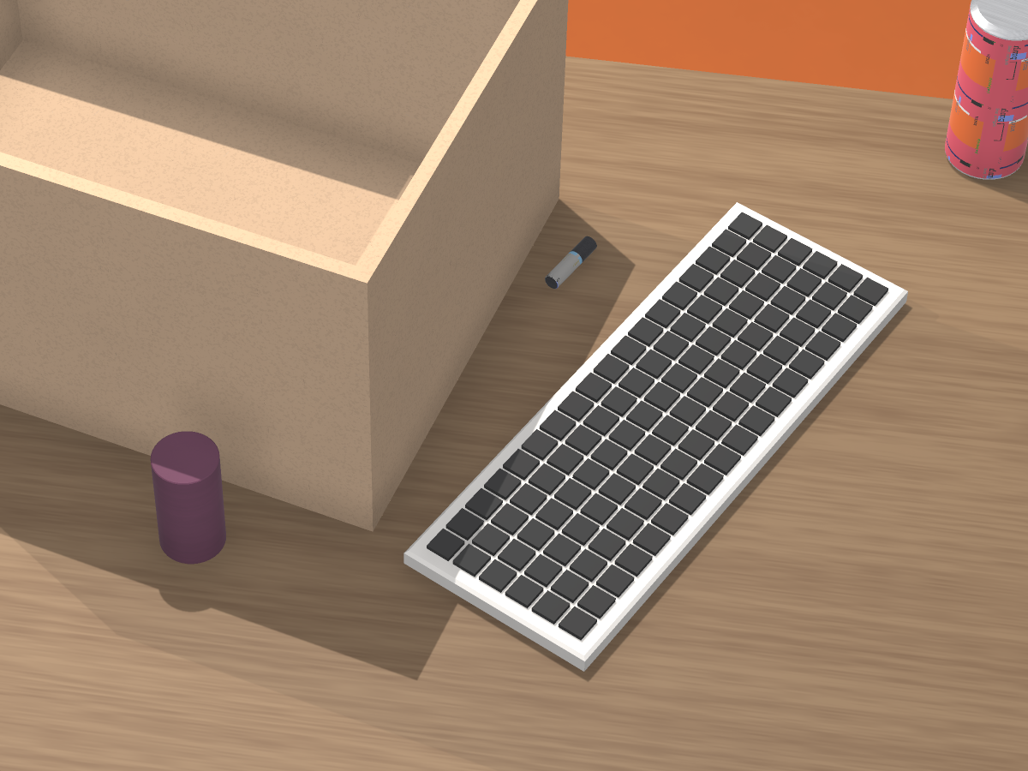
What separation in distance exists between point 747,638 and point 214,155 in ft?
1.67

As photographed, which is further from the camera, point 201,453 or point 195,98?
point 195,98

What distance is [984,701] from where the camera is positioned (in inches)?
68.91

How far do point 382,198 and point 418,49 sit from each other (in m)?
0.11

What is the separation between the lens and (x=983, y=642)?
69.96 inches

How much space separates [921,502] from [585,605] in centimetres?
22.6

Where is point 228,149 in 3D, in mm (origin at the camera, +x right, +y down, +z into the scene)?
(-189, -156, 2021)

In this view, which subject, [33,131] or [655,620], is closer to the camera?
[655,620]

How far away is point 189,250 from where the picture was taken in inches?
66.67

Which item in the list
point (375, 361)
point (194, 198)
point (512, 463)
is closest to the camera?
point (375, 361)

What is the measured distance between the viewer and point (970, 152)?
2.00 metres

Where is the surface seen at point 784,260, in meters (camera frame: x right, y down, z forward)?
(0.172, -0.080, 1.947)

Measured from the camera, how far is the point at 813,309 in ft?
6.30

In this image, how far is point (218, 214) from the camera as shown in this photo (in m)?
1.98

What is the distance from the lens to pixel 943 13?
345.4 centimetres

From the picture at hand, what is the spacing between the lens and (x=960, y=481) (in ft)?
6.09

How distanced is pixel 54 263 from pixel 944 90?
70.88 inches
